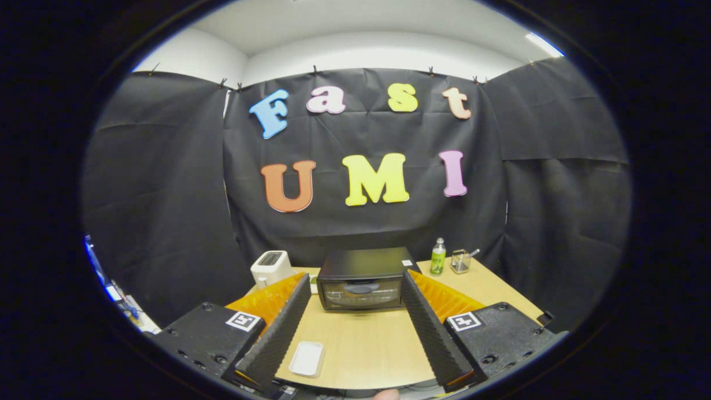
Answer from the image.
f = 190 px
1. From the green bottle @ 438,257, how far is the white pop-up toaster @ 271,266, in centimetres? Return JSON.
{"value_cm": 70.6}
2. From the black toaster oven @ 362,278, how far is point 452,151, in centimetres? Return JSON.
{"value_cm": 97.1}
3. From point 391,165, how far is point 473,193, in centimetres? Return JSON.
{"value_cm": 57.8}
